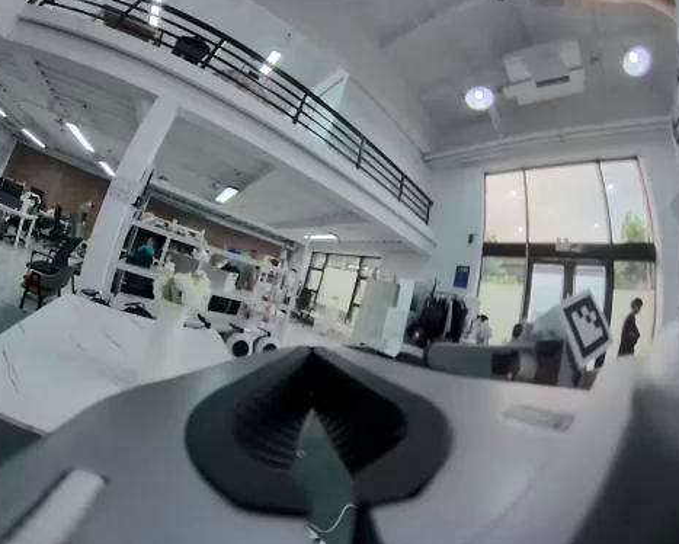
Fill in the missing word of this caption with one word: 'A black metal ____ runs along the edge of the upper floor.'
Railing

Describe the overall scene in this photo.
A wide-angle view shows a bright, high-ceilinged indoor workspace with an upper level overlooking the main floor. There are white tables, shelves full of items and chairs on the left, and clothes hanging on a rack further back. Tall windows and glass doors let in daylight on the right, where a person in dark clothing is standing.

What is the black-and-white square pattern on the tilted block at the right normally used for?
Visual tracking or position detection by cameras

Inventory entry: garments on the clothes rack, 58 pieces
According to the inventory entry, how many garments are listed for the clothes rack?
58 pieces

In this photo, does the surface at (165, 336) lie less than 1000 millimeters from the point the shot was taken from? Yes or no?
yes

